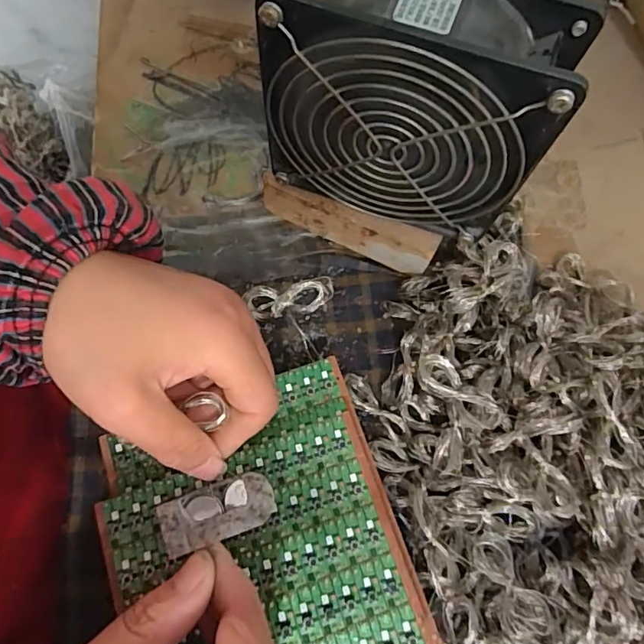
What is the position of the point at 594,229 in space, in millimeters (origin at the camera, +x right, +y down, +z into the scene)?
(180, -62, 331)

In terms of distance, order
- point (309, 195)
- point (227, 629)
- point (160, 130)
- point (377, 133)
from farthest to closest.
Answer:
point (160, 130)
point (309, 195)
point (377, 133)
point (227, 629)

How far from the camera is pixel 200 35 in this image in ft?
1.170

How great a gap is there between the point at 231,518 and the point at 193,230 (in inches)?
6.76

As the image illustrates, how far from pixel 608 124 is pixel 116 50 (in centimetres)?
36.1

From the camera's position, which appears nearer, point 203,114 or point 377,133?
point 377,133

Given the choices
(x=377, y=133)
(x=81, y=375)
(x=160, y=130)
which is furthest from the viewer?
(x=160, y=130)

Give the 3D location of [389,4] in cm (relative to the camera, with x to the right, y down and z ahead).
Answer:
(2.4, -11.2, 17.1)

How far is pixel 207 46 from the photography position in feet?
1.168

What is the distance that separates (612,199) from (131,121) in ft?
1.090

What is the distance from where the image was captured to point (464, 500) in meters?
0.260

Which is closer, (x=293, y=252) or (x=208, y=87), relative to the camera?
(x=293, y=252)

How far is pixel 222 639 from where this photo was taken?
15.5 centimetres

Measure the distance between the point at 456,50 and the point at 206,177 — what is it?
205 mm

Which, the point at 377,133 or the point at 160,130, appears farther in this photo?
the point at 160,130

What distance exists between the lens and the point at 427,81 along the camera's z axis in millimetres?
175

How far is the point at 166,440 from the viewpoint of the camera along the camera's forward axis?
0.202m

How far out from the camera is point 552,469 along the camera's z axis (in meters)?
0.241

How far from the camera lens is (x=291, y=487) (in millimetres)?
240

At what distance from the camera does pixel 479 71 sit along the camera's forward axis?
165mm

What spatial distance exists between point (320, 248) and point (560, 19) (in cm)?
17.2

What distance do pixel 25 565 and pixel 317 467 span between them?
18.5 centimetres

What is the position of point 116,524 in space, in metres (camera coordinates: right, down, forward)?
(-0.095, 0.093, 0.233)
